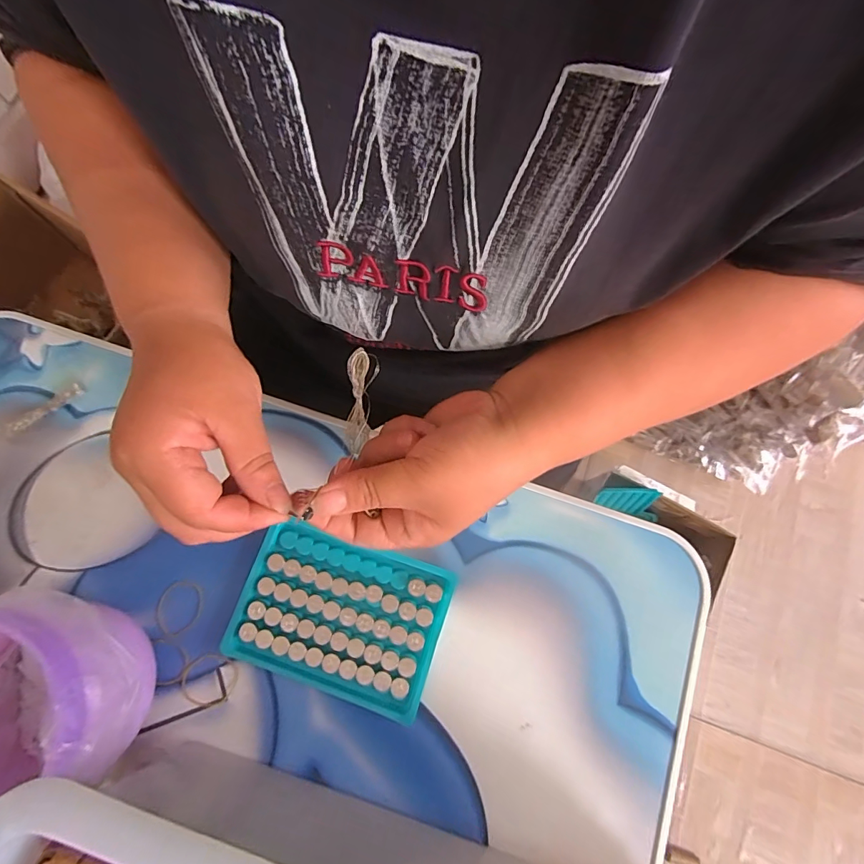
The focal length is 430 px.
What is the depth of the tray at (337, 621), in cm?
28.3
